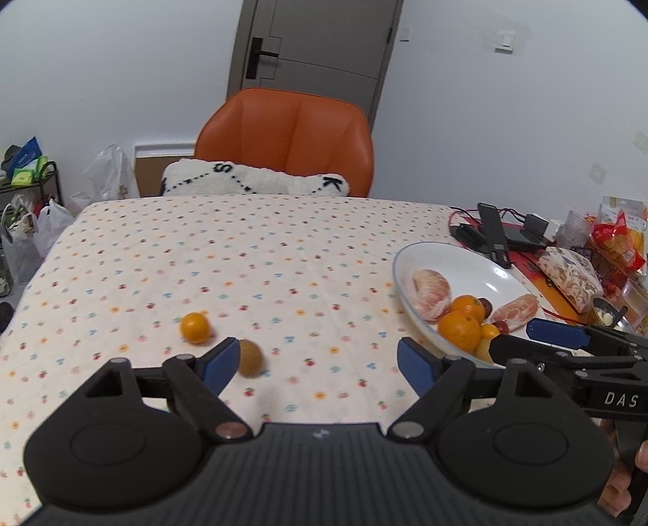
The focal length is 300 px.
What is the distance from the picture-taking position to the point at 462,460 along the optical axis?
45 mm

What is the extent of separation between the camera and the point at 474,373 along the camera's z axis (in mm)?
88

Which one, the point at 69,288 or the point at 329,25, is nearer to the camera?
the point at 69,288

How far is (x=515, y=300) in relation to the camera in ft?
1.02

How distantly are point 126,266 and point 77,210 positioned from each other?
1.36 metres

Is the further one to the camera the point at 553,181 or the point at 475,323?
the point at 553,181

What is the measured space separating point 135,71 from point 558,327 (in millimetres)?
1758

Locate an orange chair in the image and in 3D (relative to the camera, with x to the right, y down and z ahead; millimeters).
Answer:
(285, 137), at (-95, -364, 763)

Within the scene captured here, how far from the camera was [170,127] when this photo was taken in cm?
131.7

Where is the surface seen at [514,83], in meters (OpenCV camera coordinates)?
(0.717, -0.692, 0.782)

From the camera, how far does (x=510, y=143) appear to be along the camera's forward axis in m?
0.87

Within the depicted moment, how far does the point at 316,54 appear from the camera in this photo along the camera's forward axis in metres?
1.32

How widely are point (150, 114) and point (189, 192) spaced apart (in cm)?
102.9

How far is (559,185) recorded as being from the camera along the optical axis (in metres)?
0.72

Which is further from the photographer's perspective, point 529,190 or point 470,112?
point 470,112

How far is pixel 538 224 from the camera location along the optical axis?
2.010ft

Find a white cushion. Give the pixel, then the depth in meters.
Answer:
[255, 180], 0.693 meters

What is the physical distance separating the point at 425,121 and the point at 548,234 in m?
0.94

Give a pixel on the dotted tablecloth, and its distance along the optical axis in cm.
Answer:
(243, 259), 32.9 cm

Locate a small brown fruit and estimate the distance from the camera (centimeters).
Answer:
(250, 358), 20.5 centimeters

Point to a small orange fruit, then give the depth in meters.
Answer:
[195,327], 0.216 meters

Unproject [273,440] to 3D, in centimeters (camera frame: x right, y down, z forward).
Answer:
(-0.9, 3.4, 5.3)
